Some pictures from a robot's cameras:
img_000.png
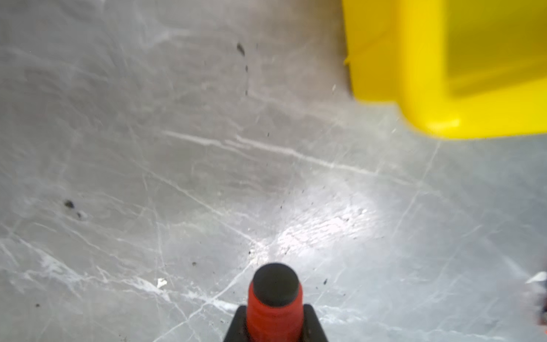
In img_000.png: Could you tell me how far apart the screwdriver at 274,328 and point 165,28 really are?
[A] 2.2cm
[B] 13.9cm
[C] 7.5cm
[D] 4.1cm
B
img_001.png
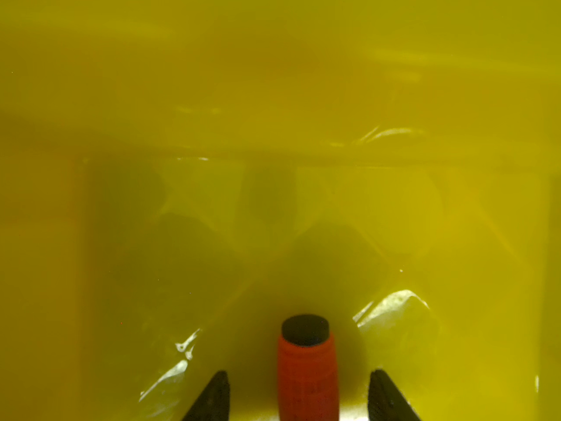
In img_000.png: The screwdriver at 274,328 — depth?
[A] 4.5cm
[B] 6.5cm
B
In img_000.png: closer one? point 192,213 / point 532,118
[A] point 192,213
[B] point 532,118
B
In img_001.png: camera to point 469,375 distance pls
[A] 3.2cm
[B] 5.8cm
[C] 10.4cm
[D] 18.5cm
C
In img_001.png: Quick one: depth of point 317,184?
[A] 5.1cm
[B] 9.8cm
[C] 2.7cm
B
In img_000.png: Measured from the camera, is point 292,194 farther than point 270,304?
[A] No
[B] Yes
B
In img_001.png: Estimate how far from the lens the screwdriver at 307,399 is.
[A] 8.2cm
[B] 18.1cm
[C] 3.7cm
A
